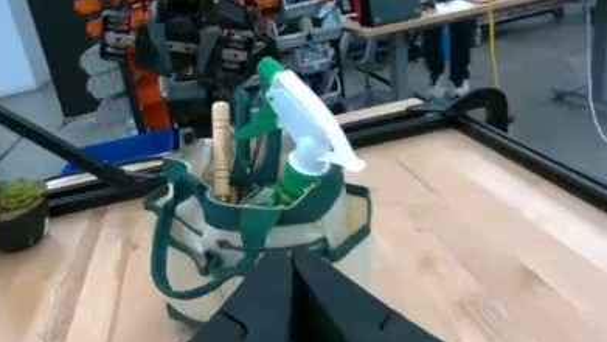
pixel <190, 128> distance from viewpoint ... 75.3 cm.
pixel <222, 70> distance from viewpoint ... 62.4 cm.
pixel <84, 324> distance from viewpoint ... 46.4 cm.
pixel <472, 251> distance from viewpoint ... 49.8 cm.
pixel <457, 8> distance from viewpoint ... 241.7 cm.
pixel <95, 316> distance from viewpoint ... 47.3 cm.
